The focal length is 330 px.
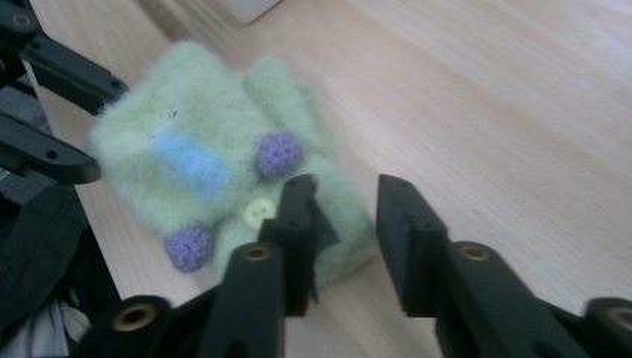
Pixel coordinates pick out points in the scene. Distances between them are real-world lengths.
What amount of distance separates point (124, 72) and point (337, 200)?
0.637ft

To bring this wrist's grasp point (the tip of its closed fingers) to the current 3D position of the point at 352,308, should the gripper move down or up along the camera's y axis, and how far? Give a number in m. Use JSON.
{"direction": "down", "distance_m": 0.043}

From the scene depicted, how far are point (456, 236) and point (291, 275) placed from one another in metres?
0.082

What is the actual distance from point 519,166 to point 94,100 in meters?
0.169

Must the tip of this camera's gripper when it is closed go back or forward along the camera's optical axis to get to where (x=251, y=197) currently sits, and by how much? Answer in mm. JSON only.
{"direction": "back", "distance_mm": 21}

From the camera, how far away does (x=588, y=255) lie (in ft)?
0.373

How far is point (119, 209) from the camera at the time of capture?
170 millimetres

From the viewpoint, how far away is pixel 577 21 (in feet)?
0.494

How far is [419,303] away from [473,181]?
0.253 feet

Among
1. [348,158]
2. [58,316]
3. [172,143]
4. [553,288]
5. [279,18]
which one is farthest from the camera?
[58,316]

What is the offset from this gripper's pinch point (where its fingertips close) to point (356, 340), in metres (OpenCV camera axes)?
(0.007, 0.054, 0.008)

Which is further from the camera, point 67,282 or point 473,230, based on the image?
point 67,282

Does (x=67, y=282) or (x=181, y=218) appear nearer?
(x=181, y=218)

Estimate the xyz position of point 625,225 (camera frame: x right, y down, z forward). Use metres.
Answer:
(0.110, 0.017, 0.115)

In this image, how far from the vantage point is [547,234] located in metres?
0.119

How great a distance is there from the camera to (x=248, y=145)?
0.299 feet

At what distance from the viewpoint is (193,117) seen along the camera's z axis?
92 mm

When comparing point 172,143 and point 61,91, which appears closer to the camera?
point 172,143

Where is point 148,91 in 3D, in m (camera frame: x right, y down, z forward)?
(-0.051, -0.026, 0.098)

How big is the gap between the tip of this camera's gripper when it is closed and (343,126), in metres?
0.056

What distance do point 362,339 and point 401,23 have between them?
6.17 inches

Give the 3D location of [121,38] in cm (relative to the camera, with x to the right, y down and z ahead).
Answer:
(-13.9, -10.1, 23.0)

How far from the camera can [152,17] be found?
230 millimetres

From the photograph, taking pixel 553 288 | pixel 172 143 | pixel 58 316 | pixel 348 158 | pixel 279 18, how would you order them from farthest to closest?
1. pixel 58 316
2. pixel 279 18
3. pixel 348 158
4. pixel 553 288
5. pixel 172 143

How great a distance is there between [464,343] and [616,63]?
0.150 meters

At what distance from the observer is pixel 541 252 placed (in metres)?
0.117

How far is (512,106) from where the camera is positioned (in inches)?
5.58
